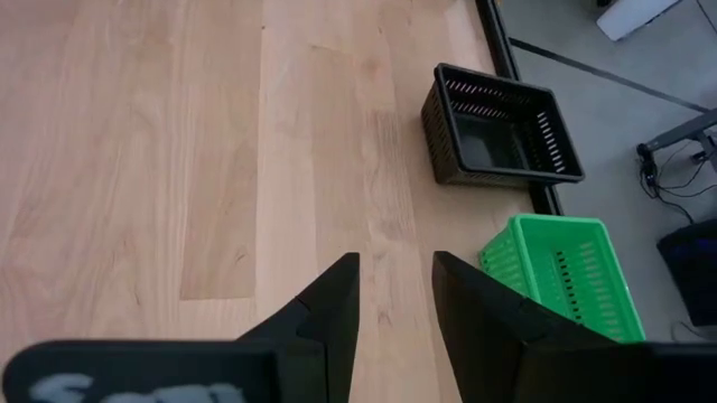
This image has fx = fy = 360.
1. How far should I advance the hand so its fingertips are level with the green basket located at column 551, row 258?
8.8 in
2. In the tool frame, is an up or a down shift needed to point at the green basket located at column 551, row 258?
Down
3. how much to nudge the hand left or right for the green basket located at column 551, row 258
7.1 in right
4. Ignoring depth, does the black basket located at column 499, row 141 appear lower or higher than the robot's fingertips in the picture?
Higher
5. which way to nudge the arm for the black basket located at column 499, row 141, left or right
Right
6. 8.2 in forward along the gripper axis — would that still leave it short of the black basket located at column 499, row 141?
Yes
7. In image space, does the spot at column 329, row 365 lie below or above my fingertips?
Below
